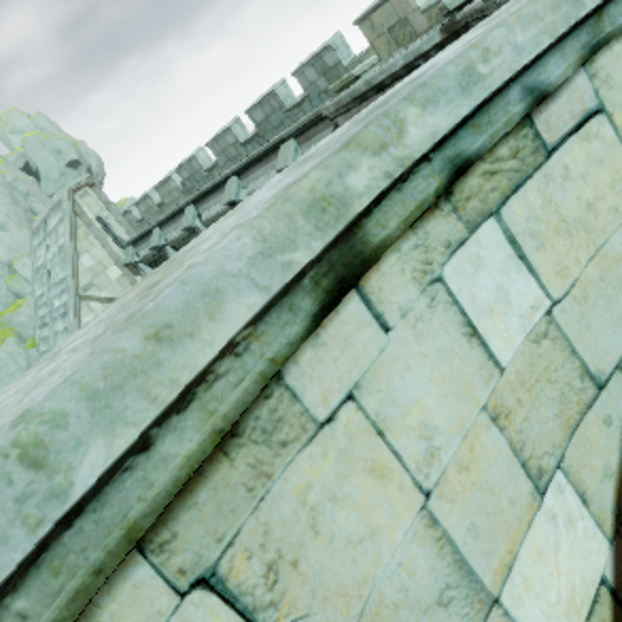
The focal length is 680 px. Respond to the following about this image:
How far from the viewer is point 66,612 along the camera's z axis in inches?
44.1

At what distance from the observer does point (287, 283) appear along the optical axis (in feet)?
5.18

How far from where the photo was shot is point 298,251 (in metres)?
1.61

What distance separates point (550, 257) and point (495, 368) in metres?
0.51

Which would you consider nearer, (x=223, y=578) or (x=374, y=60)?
(x=223, y=578)

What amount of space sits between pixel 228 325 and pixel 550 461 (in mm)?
1342

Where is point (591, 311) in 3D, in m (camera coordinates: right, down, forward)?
(1.05, 0.00, 2.45)

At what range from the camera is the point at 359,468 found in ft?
5.74

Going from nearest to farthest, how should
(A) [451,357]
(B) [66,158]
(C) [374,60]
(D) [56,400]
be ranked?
(D) [56,400] < (A) [451,357] < (C) [374,60] < (B) [66,158]

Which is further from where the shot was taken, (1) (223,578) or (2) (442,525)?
(2) (442,525)

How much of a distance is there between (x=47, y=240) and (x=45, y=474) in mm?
35018

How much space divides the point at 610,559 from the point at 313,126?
52.6 ft

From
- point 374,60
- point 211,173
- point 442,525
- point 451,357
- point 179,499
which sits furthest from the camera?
point 211,173

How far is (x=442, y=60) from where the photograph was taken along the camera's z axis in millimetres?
2364

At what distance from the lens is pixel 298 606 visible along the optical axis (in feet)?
5.00

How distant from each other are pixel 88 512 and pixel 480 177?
5.30ft

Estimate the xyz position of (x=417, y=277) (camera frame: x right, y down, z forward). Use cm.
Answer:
(32, -10, 202)

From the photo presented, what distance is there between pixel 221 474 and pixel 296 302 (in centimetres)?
44

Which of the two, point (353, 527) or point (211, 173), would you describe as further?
point (211, 173)

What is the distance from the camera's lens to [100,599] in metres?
1.24

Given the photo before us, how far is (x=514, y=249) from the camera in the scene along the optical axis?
228 centimetres

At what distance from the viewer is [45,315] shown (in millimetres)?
35134

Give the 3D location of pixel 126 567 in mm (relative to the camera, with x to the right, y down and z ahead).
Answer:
(-335, 474, 1294)
